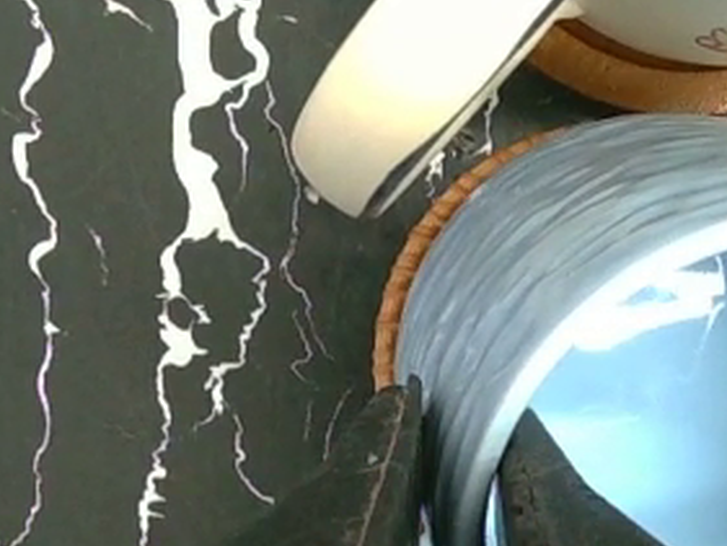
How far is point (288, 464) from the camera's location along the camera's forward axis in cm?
23.0

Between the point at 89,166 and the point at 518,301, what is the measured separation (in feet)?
0.426

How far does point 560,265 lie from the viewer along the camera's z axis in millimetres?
128

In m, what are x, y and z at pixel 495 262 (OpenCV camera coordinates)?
(0.019, -0.001, 0.144)

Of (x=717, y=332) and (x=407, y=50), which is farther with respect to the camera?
(x=717, y=332)

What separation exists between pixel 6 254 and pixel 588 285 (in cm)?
15.6

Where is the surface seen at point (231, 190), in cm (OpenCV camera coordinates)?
(-2.8, -1.8, 22.6)

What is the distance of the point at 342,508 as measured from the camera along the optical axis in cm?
9.9

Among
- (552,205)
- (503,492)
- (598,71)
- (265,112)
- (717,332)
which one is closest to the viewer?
(503,492)

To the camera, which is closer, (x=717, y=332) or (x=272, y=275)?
(x=717, y=332)

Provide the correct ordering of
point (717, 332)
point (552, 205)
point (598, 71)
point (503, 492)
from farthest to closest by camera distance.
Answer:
point (598, 71), point (717, 332), point (552, 205), point (503, 492)

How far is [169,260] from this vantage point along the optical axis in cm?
22.9

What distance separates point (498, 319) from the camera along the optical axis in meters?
0.131

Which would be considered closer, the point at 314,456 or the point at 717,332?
the point at 717,332

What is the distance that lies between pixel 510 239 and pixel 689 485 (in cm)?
6.8

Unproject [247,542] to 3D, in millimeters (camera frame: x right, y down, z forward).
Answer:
(-10, 24, 93)

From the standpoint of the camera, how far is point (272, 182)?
0.736ft

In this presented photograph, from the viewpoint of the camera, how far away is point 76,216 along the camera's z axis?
230 mm

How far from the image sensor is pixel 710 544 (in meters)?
0.180

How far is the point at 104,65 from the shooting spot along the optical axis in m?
0.227

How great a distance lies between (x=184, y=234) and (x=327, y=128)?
0.107 metres

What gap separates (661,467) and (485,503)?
7.3 centimetres
